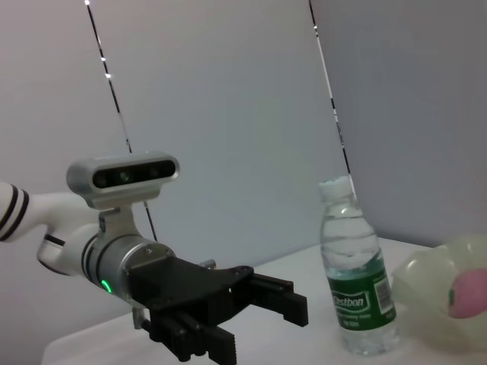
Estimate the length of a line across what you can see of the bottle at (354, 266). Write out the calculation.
True size ≈ 5.9 cm
Edges: (326, 273), (383, 259)
Apparent size = √((383 - 326)² + (273 - 259)²) = 59 px
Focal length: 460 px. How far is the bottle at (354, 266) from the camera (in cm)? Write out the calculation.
Distance from the camera = focal length · true size / apparent size = 460 · 5.9 / 59 = 46.0 cm
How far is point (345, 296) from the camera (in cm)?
45.7
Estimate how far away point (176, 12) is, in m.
0.825
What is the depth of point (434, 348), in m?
0.450
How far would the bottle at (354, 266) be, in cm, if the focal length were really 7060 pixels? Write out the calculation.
Distance from the camera = focal length · true size / apparent size = 7060 · 5.9 / 59 = 706.0 cm
